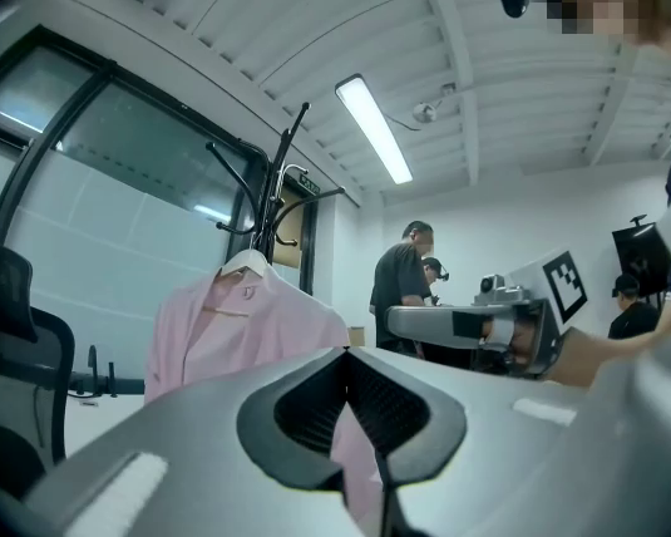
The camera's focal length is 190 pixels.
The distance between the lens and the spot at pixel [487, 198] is 185.8cm.
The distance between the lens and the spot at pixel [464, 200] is 202.7cm.
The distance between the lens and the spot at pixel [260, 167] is 168.6cm.
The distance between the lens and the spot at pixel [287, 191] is 199.3cm.
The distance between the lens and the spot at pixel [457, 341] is 12.5cm.
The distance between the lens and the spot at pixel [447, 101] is 112.8cm.
